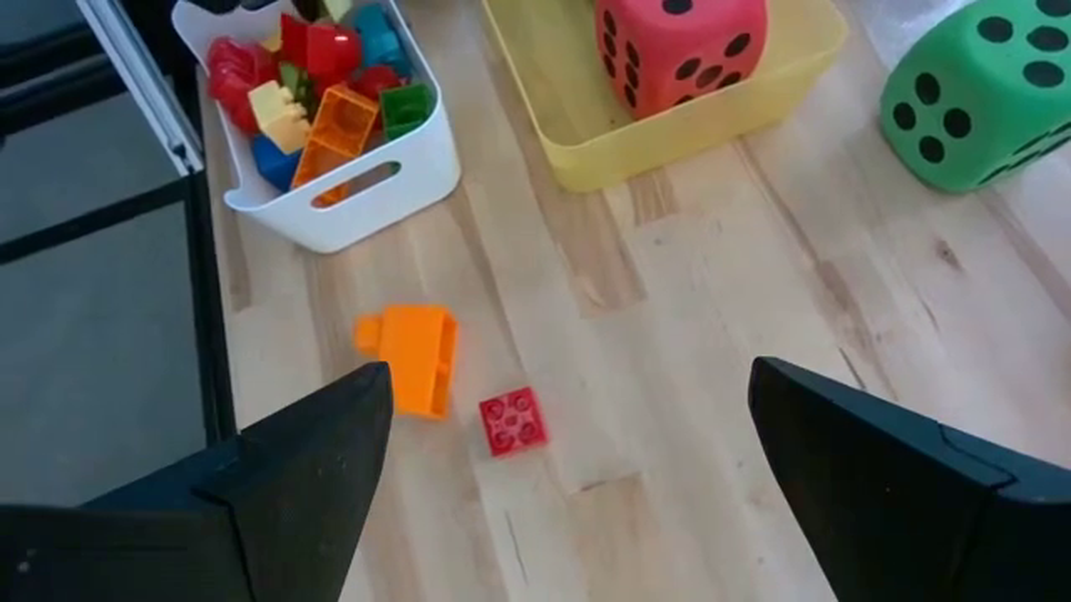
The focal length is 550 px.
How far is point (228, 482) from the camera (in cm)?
6.2
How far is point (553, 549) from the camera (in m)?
0.296
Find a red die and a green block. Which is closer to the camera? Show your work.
Red die: at (681, 47), depth ≈ 30.4 cm
Green block: at (976, 97), depth ≈ 27.4 cm
Compare the depths: 27.4 < 30.4
Closer: green block
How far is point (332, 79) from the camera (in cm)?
37.0
